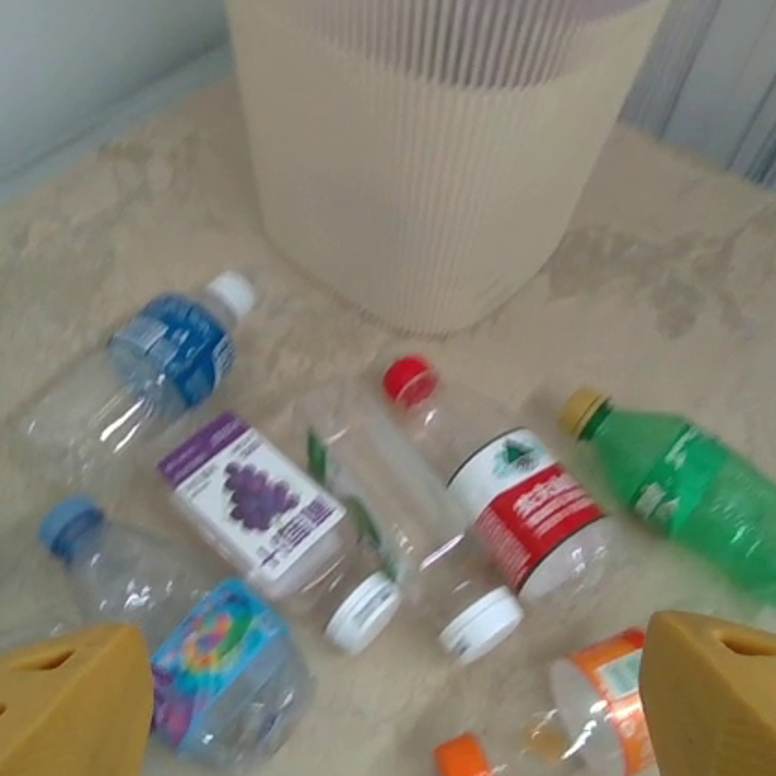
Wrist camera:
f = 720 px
- The distance from the gripper fingertips to the orange-capped bottle at column 586, row 723 is what?
- 0.27 metres
- How deep is the red-labelled bottle at column 521, row 491 relative to the fingertips, in the gripper's pointing direction?
- 0.23 metres
- How far do I need to slide sideways to line up with the red-labelled bottle at column 521, row 491?
- right 0.07 metres
- Compared with the jaws, is the grape-labelled bottle at column 262, row 500 on the left or the right?
- left
- Along the viewing direction, how far away is the grape-labelled bottle at column 262, row 500?
- 0.38 metres
